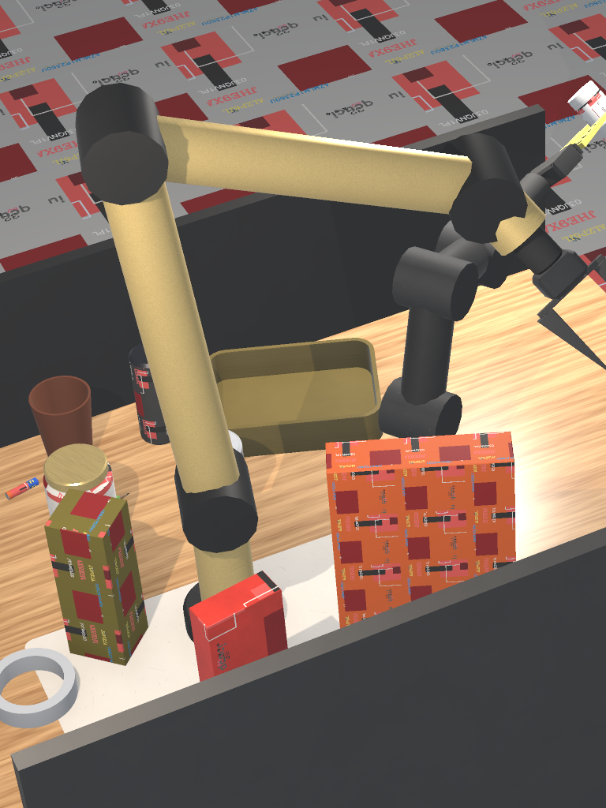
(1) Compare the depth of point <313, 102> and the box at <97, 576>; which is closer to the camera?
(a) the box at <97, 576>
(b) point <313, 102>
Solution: a
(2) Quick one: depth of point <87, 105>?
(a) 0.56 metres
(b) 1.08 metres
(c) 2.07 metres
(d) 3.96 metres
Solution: c
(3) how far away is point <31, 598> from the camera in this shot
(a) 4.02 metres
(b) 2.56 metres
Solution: b
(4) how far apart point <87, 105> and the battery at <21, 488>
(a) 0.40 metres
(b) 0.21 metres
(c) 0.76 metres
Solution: c
